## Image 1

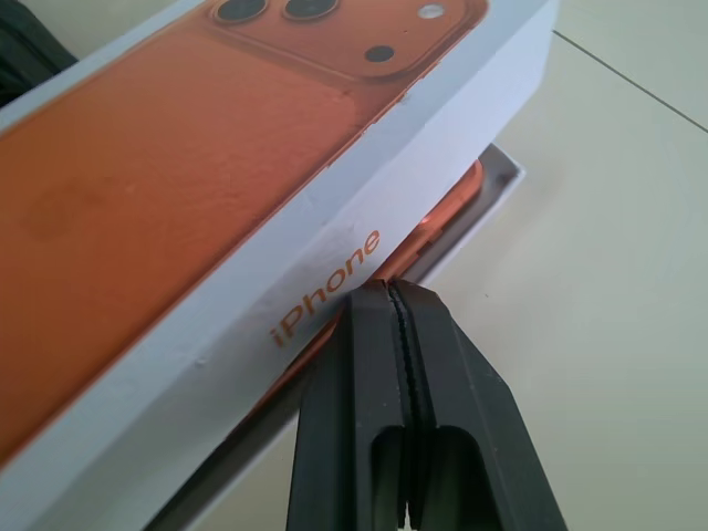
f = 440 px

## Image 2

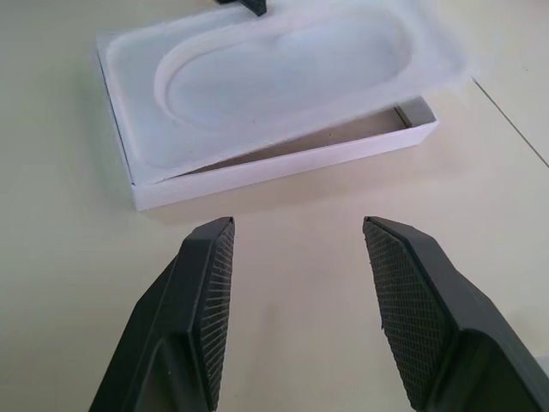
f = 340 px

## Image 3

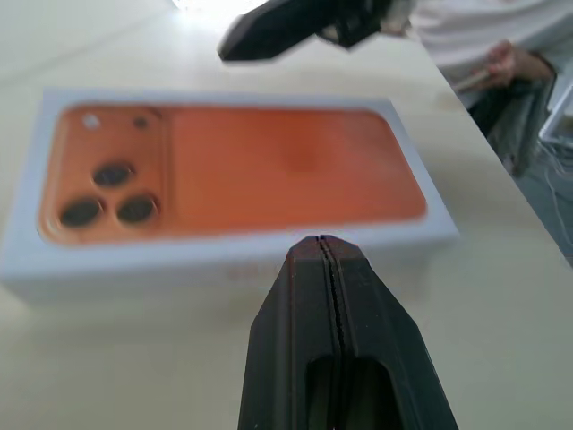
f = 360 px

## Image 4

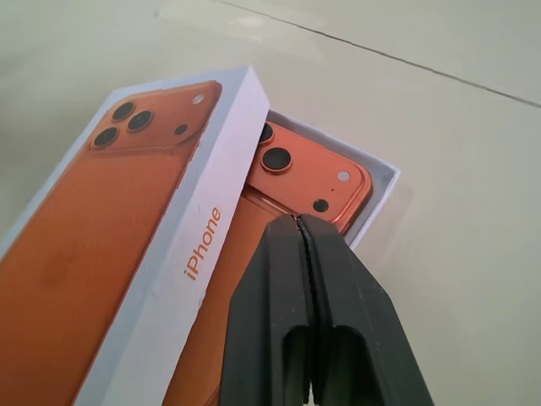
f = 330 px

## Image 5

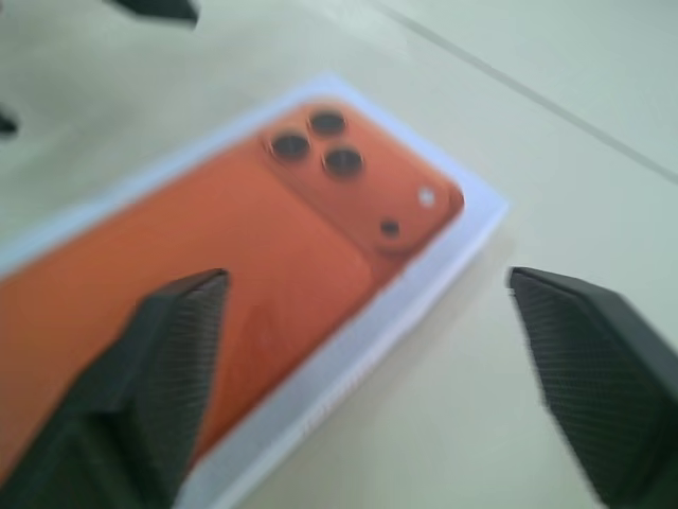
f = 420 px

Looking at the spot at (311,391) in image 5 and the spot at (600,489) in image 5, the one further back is the spot at (311,391) in image 5.
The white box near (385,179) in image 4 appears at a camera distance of 18.2 cm.
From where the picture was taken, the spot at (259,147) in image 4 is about 18.3 cm away.
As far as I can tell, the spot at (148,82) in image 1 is 10.5 cm from the camera.
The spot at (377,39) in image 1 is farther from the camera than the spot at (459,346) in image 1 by 3.1 cm.
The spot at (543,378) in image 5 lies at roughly 8.5 cm from the camera.
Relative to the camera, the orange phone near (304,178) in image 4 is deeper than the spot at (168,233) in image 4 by 5.0 cm.
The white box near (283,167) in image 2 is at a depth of 18.1 cm.
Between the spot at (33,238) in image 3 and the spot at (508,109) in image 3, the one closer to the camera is the spot at (33,238) in image 3.
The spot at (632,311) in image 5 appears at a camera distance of 7.1 cm.
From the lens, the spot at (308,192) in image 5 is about 14.9 cm away.
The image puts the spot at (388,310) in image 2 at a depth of 8.1 cm.
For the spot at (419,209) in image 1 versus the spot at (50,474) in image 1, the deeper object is the spot at (419,209) in image 1.
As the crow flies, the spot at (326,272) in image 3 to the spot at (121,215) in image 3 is 10.2 cm.
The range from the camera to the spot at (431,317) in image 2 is 6.2 cm.
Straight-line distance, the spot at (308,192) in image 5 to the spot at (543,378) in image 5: 9.5 cm.
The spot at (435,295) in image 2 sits 6.2 cm from the camera.
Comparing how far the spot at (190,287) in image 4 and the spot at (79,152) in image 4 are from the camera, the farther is the spot at (79,152) in image 4.
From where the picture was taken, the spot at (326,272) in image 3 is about 7.3 cm away.
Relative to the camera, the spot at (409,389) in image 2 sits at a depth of 7.1 cm.
